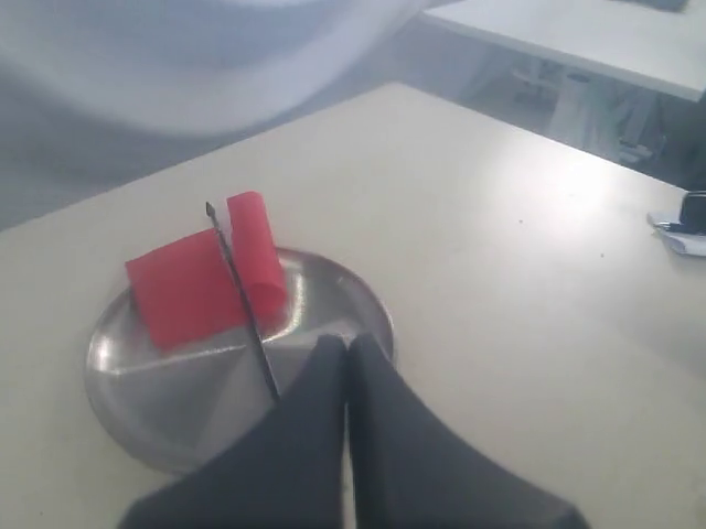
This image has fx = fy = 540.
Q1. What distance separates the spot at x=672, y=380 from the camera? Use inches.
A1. 19.8

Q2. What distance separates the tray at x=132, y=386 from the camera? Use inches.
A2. 17.8

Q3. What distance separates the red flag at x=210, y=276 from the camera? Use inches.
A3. 22.0

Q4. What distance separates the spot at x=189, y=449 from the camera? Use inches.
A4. 16.0

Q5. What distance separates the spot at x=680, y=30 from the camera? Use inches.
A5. 66.2

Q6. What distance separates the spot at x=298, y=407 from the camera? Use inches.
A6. 3.3

